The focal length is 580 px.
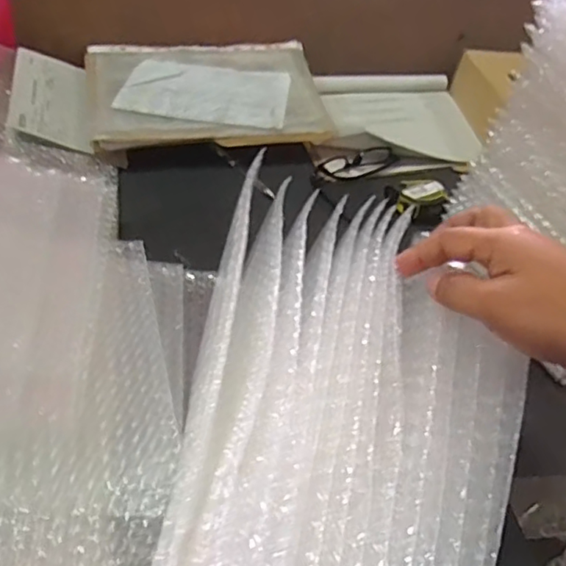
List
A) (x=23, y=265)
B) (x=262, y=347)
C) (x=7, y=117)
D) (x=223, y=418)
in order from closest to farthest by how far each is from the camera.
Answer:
(x=223, y=418)
(x=262, y=347)
(x=23, y=265)
(x=7, y=117)

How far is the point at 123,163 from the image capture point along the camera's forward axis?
0.708m

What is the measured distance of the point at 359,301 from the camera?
0.320 meters

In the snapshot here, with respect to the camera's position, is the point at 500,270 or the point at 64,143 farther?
the point at 64,143

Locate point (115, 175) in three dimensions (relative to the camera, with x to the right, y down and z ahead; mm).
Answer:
(-200, -129, 698)

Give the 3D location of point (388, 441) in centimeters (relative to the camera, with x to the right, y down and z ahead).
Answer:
(4.8, 7.2, 26.3)

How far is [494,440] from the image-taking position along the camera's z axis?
28.5cm

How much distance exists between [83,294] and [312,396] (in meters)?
0.290

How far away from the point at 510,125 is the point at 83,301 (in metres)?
0.397

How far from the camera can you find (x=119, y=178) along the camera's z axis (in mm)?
693

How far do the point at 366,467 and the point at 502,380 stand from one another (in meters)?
0.103

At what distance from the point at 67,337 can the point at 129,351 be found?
2.07 inches

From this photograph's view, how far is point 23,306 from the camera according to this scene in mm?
445

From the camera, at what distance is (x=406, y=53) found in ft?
3.230

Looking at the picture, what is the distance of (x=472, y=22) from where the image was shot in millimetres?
919

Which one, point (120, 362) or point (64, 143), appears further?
point (64, 143)

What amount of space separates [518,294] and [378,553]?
13.8 cm

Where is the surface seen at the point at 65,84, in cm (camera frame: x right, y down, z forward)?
(-28.6, -26.1, 76.7)

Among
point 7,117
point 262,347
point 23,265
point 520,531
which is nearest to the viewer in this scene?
point 262,347

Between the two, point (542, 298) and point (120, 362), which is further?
point (120, 362)

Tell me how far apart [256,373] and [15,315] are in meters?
0.254

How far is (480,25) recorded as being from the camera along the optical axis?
91.4 centimetres

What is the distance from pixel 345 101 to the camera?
867 mm
